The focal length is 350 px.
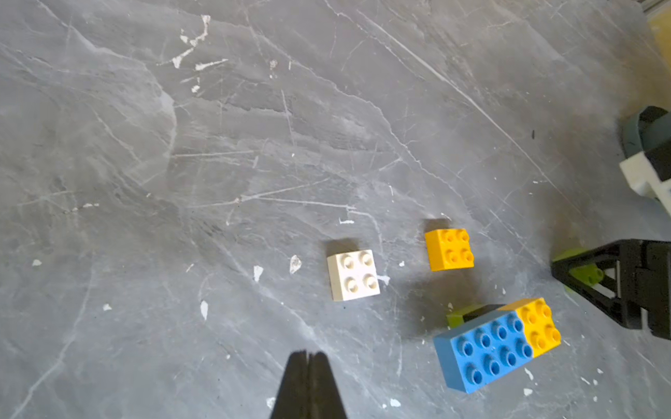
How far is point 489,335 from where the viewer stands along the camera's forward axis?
25.2 centimetres

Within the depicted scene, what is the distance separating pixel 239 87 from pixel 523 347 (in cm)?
28.1

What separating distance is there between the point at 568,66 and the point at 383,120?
1.086ft

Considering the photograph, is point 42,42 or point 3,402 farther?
point 42,42

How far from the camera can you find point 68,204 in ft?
0.697

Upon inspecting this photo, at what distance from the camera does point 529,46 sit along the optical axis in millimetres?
472

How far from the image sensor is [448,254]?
1.002 feet

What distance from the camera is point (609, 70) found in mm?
537

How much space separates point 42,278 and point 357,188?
0.767 feet

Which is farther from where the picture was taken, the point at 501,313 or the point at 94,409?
the point at 501,313

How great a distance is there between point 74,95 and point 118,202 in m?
0.082

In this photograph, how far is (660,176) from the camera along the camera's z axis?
296 millimetres

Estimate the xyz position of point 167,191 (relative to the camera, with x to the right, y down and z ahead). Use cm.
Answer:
(-12.3, -1.2, 24.1)

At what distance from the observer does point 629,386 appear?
1.265 ft

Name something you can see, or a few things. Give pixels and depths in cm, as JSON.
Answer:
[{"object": "long blue brick", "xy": [483, 349], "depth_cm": 25.1}, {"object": "white brick", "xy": [353, 275], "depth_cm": 26.8}, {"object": "yellow square", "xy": [539, 324], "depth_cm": 27.8}]

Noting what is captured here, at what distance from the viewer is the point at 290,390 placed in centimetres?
8.0

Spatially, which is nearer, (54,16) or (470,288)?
(54,16)

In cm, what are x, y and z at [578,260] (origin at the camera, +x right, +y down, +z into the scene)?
(21.7, 4.1, 34.3)
